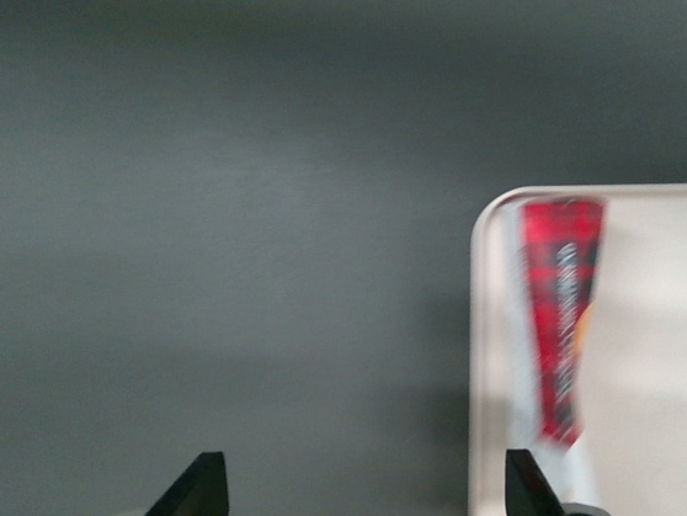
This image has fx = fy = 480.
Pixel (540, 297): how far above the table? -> 3.9 inches
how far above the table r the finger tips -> 7.1 inches
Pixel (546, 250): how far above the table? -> 3.9 inches
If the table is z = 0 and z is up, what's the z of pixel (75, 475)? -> 0.0 inches
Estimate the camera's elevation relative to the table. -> 13.1 inches
